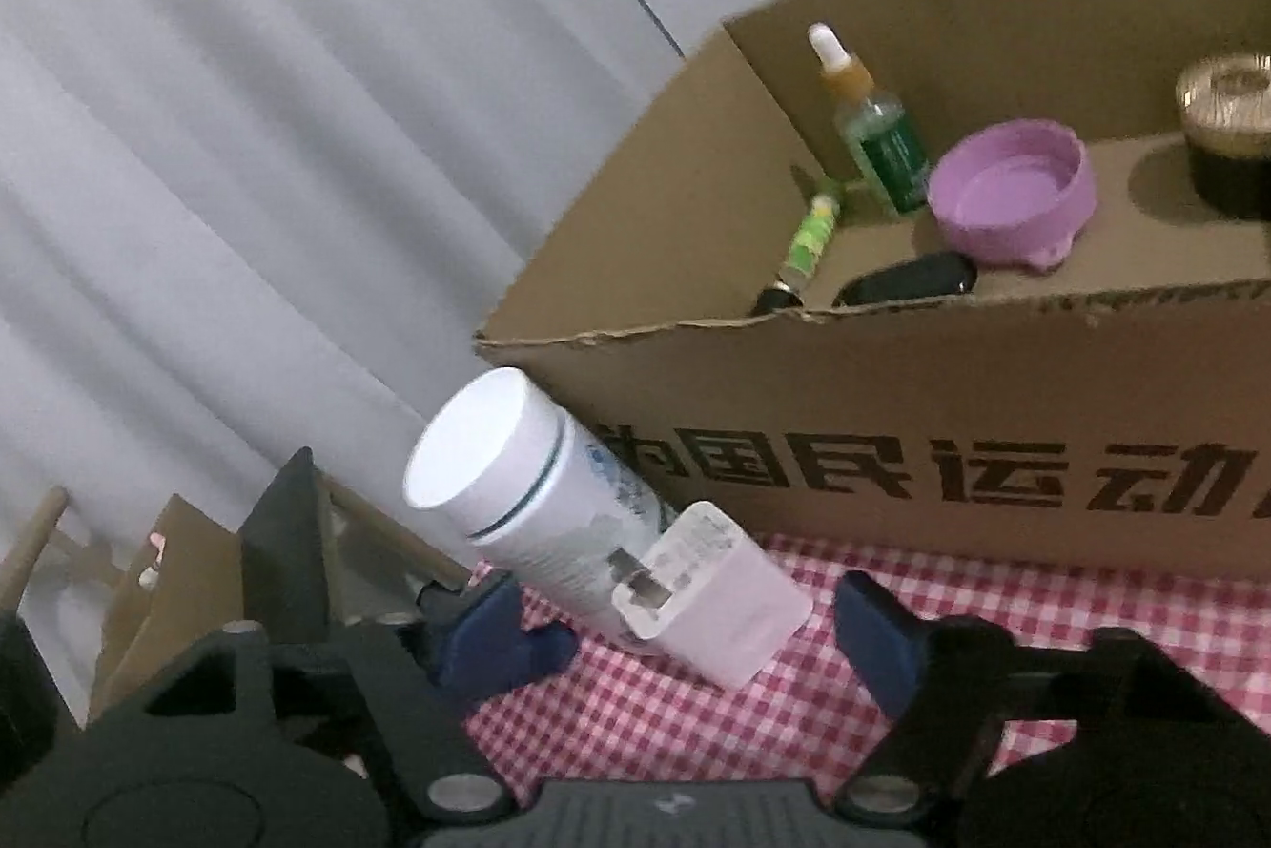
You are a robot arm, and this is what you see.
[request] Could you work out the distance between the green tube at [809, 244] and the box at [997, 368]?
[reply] Roughly 22.6 cm
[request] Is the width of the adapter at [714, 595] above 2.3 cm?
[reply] Yes
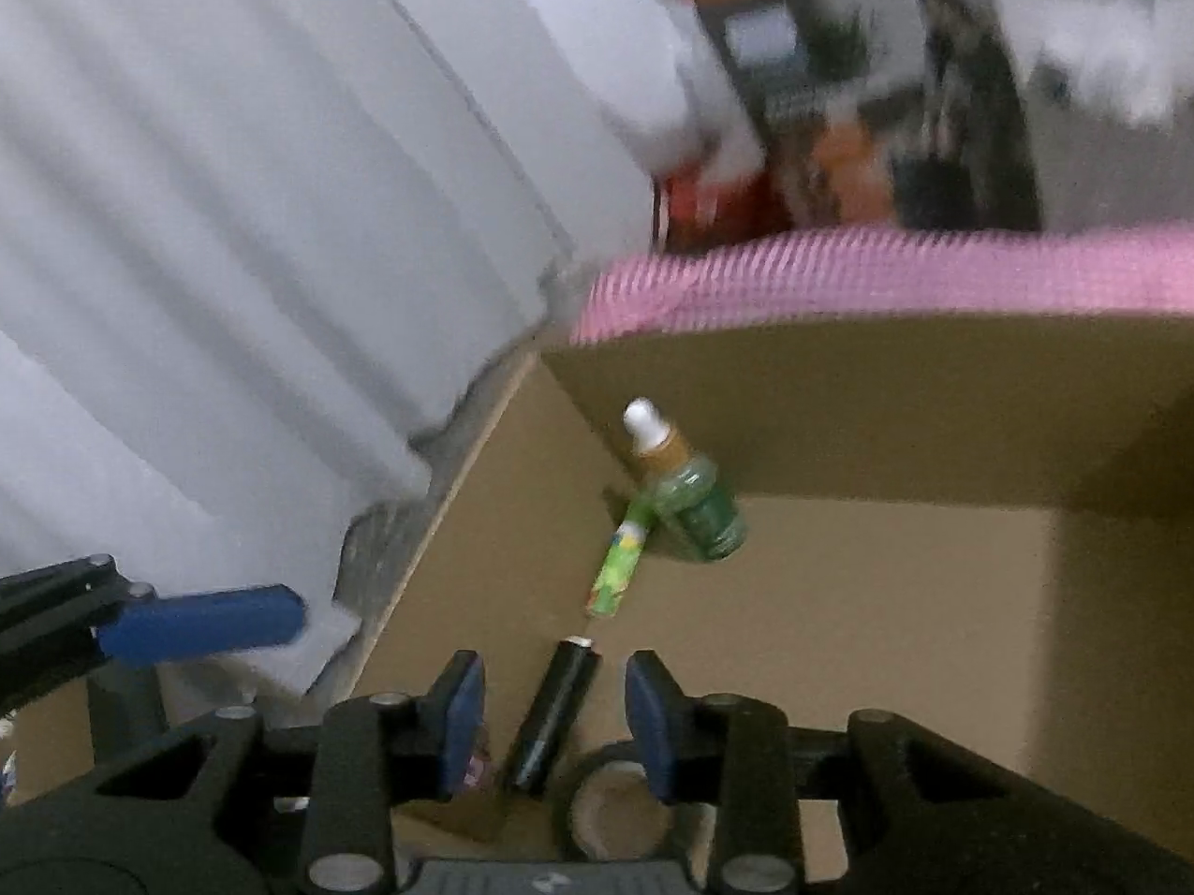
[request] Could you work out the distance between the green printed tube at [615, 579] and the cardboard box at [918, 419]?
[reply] Roughly 17.5 cm
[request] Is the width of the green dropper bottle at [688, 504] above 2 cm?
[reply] Yes
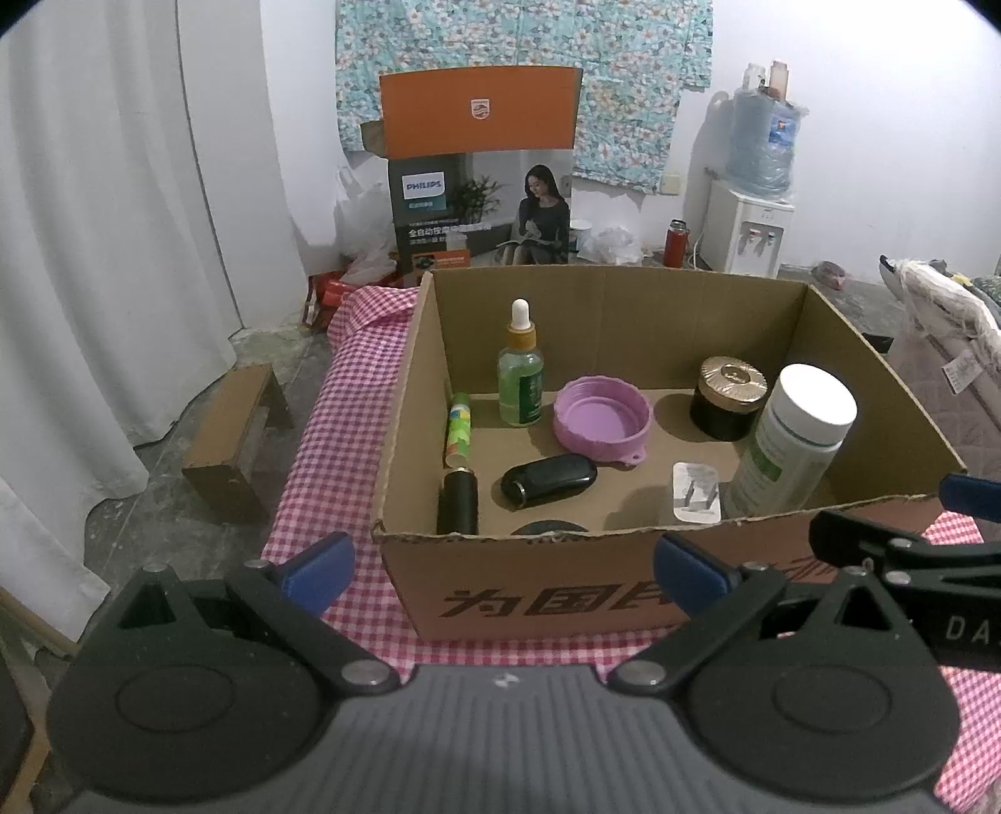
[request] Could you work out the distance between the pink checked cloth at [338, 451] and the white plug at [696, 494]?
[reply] Roughly 25.1 cm
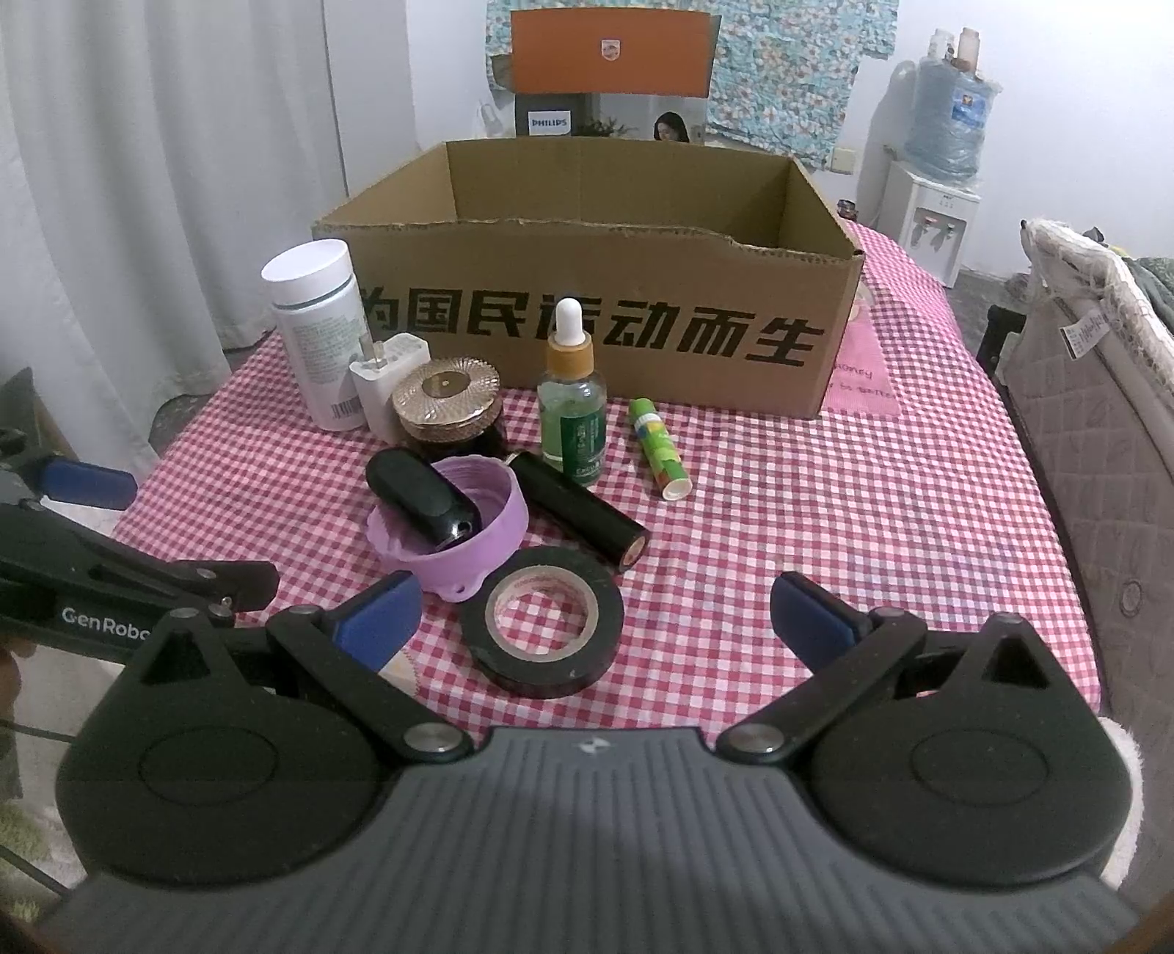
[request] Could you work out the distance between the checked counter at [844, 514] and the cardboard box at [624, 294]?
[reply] Roughly 15.5 cm
